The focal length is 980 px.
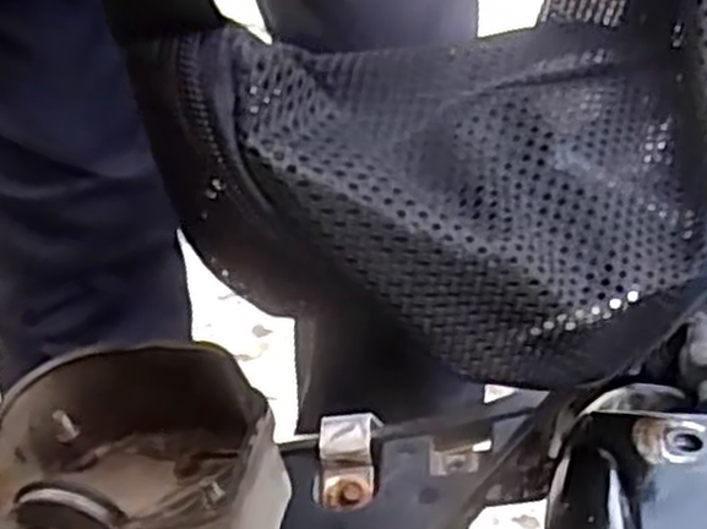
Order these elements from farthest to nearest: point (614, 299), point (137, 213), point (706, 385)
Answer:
point (137, 213), point (706, 385), point (614, 299)

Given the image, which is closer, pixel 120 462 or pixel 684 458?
pixel 684 458

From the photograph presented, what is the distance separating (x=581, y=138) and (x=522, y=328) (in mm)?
54

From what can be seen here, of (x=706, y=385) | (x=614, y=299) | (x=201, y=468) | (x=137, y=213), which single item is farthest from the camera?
(x=137, y=213)

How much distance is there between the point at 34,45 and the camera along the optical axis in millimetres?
464

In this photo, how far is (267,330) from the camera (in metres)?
1.19

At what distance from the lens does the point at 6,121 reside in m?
0.47

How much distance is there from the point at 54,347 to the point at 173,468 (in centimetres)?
12.0

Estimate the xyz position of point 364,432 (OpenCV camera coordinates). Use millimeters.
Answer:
(6, 83, 474)

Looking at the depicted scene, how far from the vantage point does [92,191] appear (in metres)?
0.50

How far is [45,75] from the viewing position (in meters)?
0.47

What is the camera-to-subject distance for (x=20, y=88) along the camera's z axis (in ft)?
1.53

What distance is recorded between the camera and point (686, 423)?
0.26m

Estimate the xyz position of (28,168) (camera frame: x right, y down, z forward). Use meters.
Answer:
(-0.151, -0.044, 0.477)

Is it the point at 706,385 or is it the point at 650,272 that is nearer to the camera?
the point at 650,272

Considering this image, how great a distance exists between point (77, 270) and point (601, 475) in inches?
13.91

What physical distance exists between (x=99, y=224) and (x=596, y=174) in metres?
0.34

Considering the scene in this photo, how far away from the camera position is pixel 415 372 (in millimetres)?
577

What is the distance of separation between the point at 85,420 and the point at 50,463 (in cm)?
2.5

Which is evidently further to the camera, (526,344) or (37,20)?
(37,20)

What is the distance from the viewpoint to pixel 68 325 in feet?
1.77

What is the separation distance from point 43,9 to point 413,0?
0.557 ft

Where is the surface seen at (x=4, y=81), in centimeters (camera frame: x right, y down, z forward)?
(-15.6, -8.1, 46.2)
